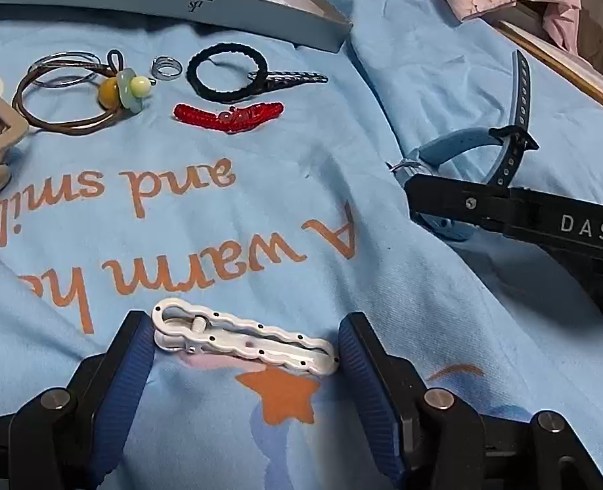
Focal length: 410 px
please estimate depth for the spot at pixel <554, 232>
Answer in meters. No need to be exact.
About 0.13 meters from the camera.

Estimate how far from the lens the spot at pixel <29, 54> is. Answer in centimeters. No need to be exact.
Depth: 18 centimeters.

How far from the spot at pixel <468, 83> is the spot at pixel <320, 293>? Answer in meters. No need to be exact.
Close to 0.28 meters.

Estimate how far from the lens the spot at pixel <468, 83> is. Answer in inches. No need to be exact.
12 inches from the camera.

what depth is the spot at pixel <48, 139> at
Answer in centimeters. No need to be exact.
15 centimeters from the camera.

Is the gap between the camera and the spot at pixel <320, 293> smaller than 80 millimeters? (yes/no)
No

